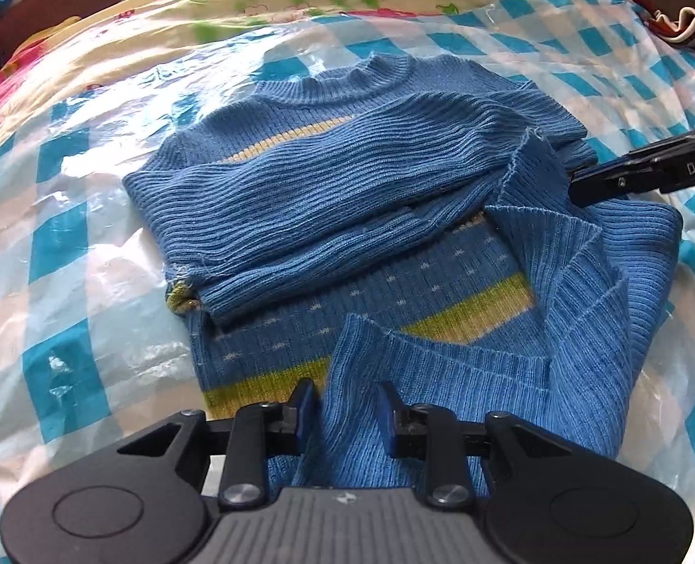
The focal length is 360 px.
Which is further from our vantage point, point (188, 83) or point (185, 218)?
point (188, 83)

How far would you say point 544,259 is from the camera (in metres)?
0.167

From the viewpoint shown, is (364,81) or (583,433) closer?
(583,433)

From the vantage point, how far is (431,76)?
0.283 metres

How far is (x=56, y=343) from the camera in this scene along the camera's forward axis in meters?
0.149

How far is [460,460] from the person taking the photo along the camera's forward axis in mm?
70

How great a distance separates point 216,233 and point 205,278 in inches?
1.14

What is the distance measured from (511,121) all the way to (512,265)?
11.8 cm

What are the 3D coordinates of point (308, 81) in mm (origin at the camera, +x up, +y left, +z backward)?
(171, 32, -266)

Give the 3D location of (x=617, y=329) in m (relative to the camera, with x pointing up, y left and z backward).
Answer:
(-0.018, -0.118, -0.121)

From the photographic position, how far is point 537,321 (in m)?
0.172

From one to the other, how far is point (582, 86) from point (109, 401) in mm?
543

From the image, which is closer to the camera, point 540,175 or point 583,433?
point 583,433

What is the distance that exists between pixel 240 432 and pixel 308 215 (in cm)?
12.4

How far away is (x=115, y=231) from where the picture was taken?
19.8 cm

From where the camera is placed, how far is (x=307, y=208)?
184 mm

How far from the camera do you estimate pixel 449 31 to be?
36.5cm

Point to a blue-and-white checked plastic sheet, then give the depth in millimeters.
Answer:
[57, 241], 191 millimeters
